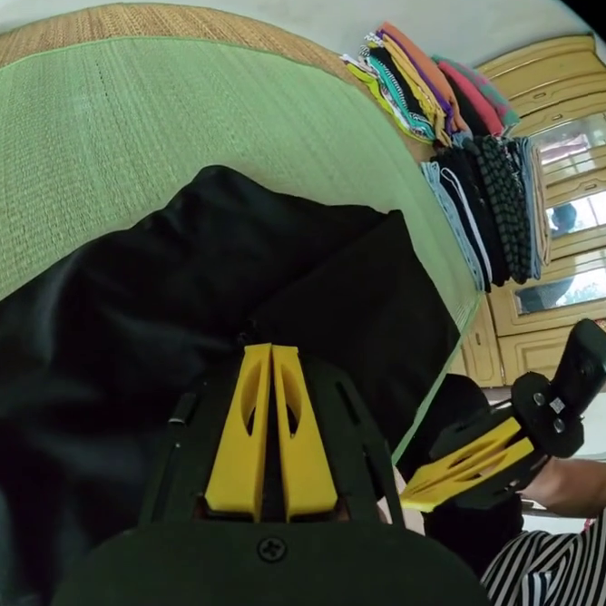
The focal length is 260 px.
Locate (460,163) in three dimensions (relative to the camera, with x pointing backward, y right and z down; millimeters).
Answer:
(-444, 323, -298)

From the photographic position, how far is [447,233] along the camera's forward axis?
0.465 metres

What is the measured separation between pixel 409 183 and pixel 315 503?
479 millimetres

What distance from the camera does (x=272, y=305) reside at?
0.526 ft

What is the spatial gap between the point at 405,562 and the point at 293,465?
0.040 m

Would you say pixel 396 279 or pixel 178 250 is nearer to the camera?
pixel 178 250

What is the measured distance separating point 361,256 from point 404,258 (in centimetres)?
7.4

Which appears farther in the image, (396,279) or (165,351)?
(396,279)

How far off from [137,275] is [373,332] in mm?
176

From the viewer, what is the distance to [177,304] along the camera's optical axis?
124 mm

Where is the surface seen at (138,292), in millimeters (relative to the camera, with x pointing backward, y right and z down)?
(-111, -80, -8)

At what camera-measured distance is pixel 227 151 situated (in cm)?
19.0

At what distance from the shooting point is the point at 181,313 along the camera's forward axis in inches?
4.90

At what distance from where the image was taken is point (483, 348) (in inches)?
43.68

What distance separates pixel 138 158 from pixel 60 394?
158 mm

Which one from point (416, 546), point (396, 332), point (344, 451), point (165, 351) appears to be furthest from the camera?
point (396, 332)

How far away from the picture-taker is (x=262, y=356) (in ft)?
0.358

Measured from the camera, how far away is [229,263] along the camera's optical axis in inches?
5.91

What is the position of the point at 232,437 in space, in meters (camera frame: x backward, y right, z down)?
(-0.069, -0.021, 0.041)

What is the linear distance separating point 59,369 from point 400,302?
0.858 feet

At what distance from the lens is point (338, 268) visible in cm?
20.4

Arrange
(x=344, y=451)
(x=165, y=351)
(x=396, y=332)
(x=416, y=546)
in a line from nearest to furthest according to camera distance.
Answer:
(x=416, y=546)
(x=344, y=451)
(x=165, y=351)
(x=396, y=332)

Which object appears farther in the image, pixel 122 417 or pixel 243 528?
pixel 122 417
